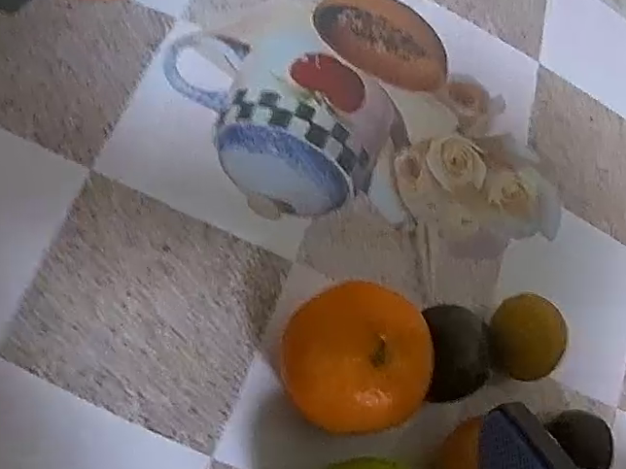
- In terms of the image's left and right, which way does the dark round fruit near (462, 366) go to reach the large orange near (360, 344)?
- Left
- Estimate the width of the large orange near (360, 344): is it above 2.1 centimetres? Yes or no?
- Yes
